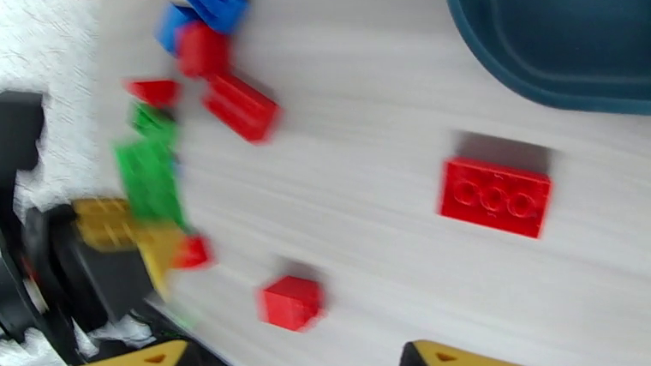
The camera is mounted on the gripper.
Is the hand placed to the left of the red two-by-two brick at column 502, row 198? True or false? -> true
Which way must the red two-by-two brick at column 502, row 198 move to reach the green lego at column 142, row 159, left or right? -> left
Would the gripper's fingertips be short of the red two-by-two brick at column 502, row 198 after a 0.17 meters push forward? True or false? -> false
